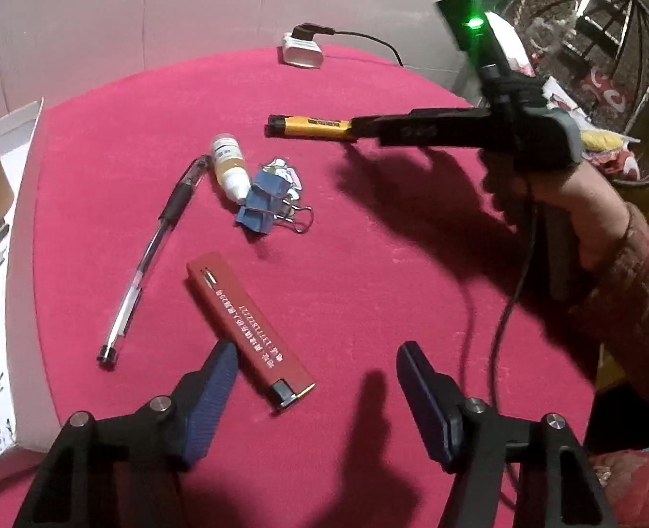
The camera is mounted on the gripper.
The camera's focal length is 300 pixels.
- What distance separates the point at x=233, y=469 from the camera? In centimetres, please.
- That's 8.9 cm.
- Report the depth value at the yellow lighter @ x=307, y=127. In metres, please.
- Roughly 0.219 m from the viewpoint.
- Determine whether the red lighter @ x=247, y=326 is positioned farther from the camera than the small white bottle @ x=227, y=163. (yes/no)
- No.
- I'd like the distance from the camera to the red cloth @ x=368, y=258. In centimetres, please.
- I'd say 16.7 cm.
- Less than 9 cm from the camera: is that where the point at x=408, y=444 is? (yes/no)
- No.
